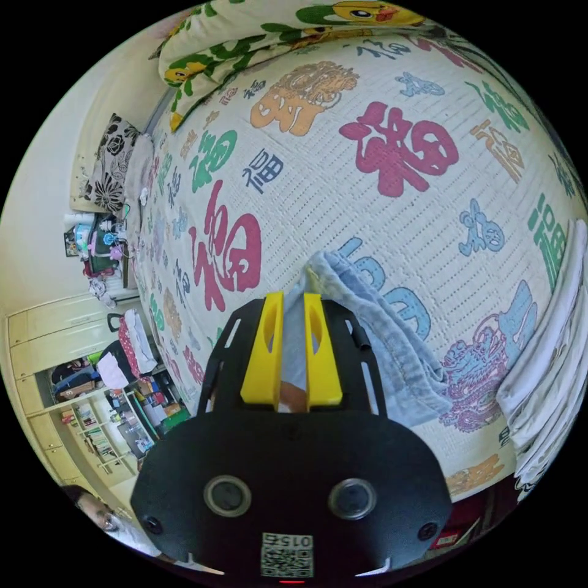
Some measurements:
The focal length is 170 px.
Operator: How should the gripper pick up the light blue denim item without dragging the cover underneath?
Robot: Pinch a raised fold, lift gently
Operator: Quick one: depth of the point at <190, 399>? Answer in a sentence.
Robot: It's about 63.1 cm away.
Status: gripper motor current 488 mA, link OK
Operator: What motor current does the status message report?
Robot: The reported gripper motor current is 488 mA.
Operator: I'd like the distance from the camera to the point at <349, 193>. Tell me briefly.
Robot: About 15.9 cm from the camera.
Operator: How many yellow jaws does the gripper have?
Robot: Two yellow jaws
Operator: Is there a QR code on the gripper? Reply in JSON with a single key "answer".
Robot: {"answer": "yes"}
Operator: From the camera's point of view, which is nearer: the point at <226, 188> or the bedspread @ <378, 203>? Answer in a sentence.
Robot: I'd say the bedspread @ <378, 203>.
